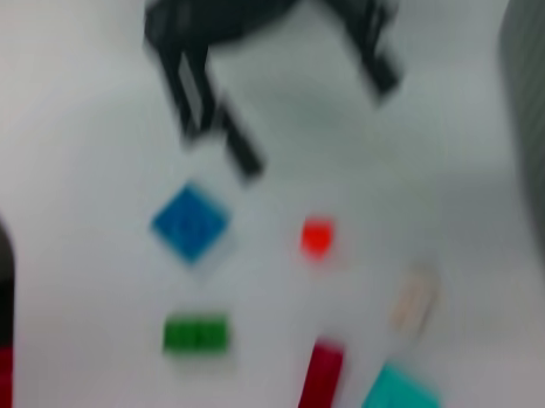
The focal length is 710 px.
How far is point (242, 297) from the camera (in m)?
0.38
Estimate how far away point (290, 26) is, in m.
0.46
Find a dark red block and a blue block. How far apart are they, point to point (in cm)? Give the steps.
Dark red block: at (322, 381), depth ≈ 35.3 cm
Blue block: at (191, 223), depth ≈ 39.4 cm
Difference in the image plane ≈ 10.2 cm
Depth difference = 39.4 − 35.3 = 4.1 cm
Straight-line distance = √(difference in the image plane² + depth difference²) = √(10.2² + 4.1²) = 11.0 cm
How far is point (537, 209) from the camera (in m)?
0.37
